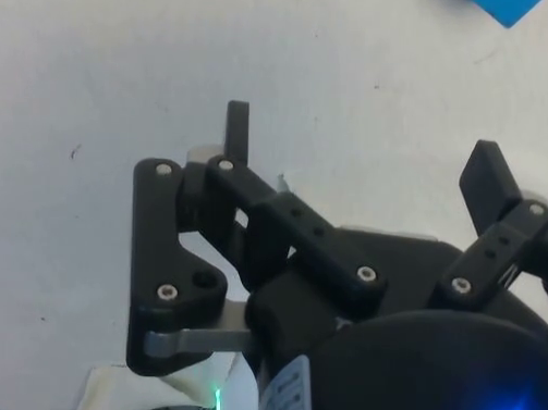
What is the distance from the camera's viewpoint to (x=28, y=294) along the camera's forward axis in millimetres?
604

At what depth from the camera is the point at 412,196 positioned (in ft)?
1.760

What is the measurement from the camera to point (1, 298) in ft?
1.991

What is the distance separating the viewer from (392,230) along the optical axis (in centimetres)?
56.0

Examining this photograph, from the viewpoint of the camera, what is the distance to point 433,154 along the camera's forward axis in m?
0.509

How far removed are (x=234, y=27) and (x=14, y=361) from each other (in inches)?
17.18

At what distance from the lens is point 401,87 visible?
0.467 meters

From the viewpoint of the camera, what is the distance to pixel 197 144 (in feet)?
1.623

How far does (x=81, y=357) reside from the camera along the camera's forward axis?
2.208ft

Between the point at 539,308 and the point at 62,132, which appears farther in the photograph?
the point at 539,308

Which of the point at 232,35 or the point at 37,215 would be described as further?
the point at 37,215

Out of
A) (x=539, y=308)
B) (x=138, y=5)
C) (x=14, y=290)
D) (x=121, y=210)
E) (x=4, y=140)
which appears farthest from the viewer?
(x=539, y=308)

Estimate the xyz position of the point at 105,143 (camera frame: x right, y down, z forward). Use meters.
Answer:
(-0.124, -0.045, 0.491)

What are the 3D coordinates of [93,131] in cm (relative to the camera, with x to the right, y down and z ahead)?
(-13.1, -5.3, 48.4)

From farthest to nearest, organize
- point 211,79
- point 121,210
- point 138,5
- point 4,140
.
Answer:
point 121,210
point 4,140
point 211,79
point 138,5

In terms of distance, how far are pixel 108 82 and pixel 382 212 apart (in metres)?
0.240

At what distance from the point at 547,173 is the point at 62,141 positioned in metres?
0.372

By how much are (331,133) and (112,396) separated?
40.3cm

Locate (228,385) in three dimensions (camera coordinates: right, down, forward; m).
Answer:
(-0.044, 0.175, 0.634)

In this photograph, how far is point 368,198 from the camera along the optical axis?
0.537m

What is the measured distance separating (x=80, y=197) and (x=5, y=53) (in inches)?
5.05

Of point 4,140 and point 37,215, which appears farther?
point 37,215

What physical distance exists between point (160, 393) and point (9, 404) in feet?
0.574
